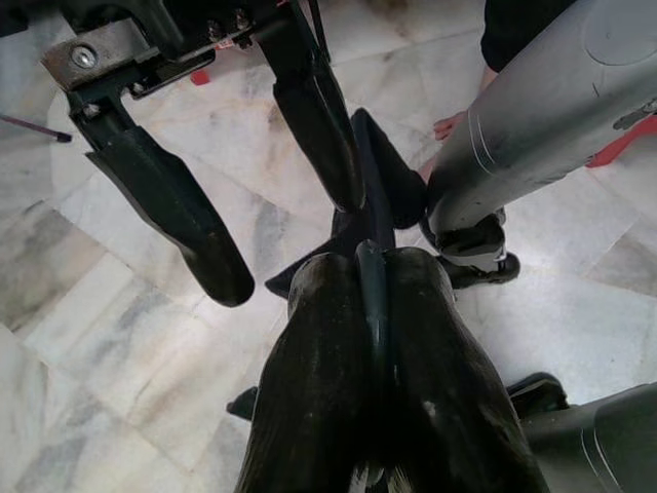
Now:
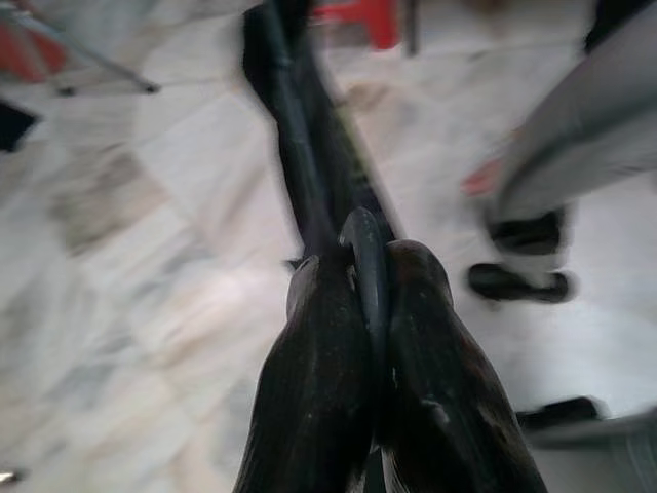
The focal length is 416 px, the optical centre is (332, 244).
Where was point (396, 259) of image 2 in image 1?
on the gripper
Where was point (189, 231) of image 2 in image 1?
[137, 281]
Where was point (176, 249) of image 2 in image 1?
[127, 301]
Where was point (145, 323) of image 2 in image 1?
[110, 385]
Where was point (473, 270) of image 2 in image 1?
hidden
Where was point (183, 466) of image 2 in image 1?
out of view
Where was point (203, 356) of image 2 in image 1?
[180, 406]
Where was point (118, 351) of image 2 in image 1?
[88, 421]
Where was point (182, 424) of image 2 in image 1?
[172, 479]
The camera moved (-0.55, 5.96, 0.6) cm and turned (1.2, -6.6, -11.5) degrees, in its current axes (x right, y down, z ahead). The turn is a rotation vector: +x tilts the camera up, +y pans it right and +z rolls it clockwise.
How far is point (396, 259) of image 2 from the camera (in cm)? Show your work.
Match in image 1: it moves with the camera, so can't triangulate
Estimated depth ≈ 7.9 cm
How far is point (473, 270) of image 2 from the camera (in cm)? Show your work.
Match in image 1: hidden, so can't triangulate
Estimated depth ≈ 84.1 cm
